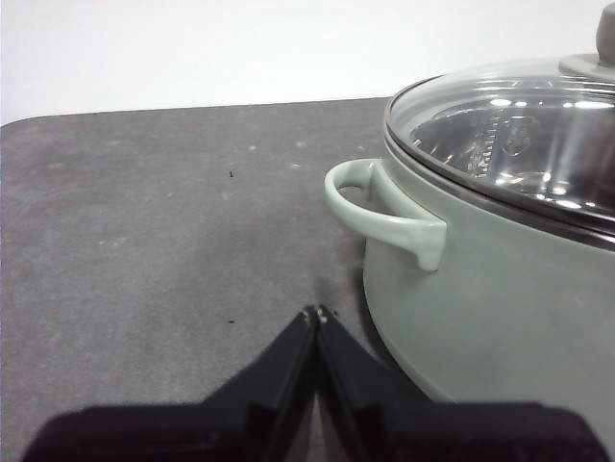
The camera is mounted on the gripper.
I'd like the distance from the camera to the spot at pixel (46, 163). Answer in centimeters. 54.9 centimeters
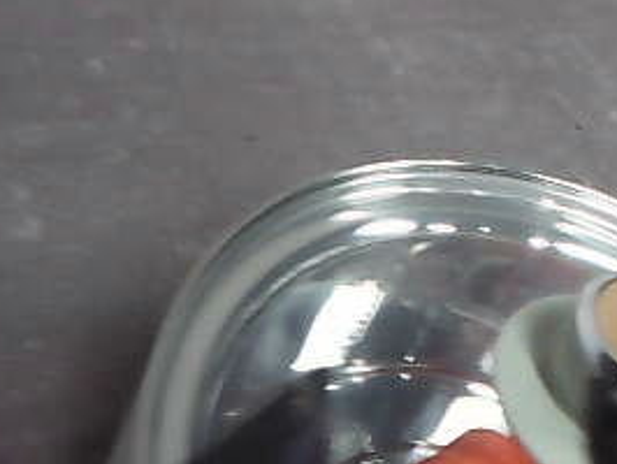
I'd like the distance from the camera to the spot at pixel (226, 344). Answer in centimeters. 31.5 centimeters
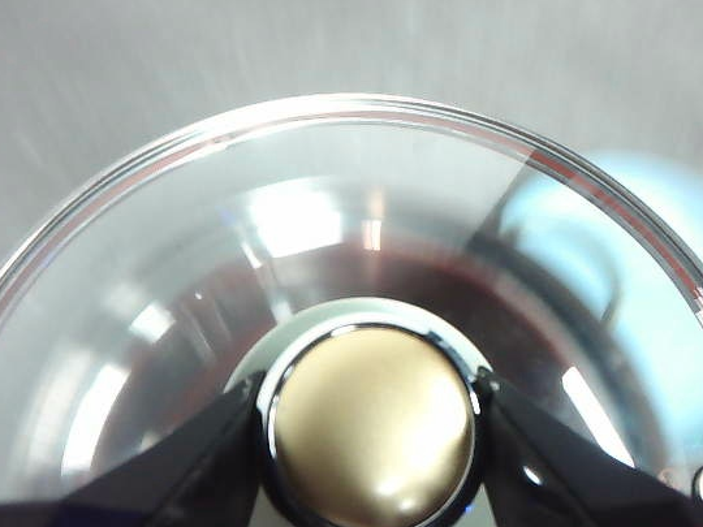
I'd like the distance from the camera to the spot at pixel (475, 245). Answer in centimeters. 21.7 centimeters
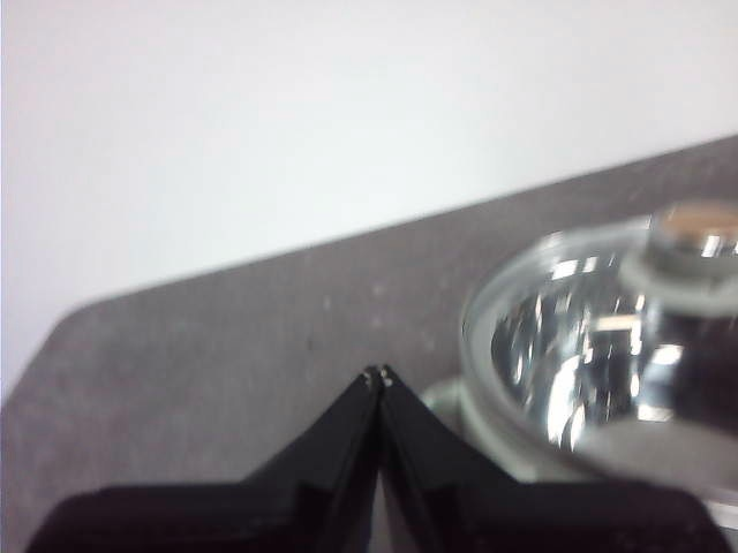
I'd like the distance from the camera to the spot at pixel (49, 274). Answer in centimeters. 76.1 centimeters
